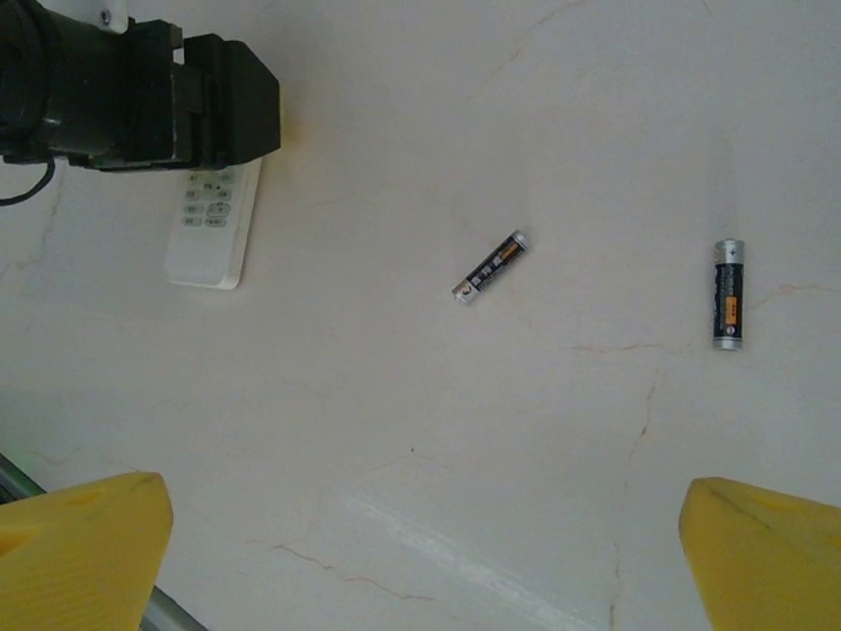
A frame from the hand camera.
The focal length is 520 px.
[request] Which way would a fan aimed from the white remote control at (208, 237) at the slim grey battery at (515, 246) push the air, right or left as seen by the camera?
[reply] right
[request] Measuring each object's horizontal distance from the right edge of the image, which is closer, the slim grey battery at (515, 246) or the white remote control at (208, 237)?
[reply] the slim grey battery
